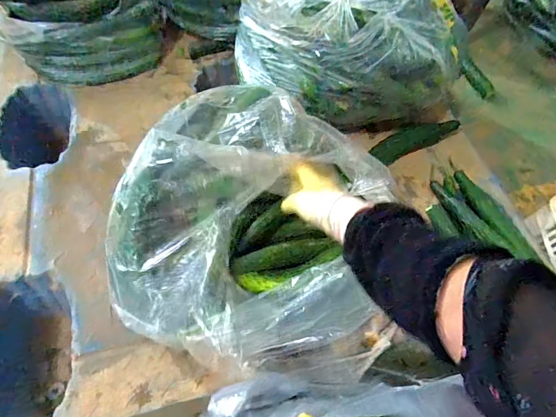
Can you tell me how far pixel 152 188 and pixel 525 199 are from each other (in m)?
0.948

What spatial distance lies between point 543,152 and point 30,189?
1.318 meters

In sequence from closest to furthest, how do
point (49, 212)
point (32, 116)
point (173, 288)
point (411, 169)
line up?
1. point (173, 288)
2. point (49, 212)
3. point (411, 169)
4. point (32, 116)

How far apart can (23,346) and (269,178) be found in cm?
50.7

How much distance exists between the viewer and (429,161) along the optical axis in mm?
791

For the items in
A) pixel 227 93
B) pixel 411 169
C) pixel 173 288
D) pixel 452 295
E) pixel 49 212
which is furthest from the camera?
pixel 411 169

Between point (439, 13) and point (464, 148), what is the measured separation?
28.1 centimetres

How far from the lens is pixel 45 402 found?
0.640m

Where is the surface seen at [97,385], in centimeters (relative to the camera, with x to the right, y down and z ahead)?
(-26.3, 25.7, 54.8)

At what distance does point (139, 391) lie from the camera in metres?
0.549

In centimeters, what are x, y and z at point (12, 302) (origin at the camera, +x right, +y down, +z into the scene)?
(-44.8, 15.9, 63.5)

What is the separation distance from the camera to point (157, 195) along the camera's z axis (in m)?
0.524

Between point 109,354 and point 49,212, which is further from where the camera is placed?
point 49,212

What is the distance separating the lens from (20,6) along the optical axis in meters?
0.737

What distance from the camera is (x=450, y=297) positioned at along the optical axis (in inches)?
11.96

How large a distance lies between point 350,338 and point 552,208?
20.31 inches

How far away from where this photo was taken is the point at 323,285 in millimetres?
536

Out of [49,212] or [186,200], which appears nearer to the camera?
[186,200]

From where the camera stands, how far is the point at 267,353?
1.828 feet

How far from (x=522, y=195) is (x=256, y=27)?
81.3 cm

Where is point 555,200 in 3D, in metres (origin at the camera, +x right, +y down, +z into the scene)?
(0.562, -0.016, 0.761)

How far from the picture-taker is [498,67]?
137.4 centimetres

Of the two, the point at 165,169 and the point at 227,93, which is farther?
the point at 227,93
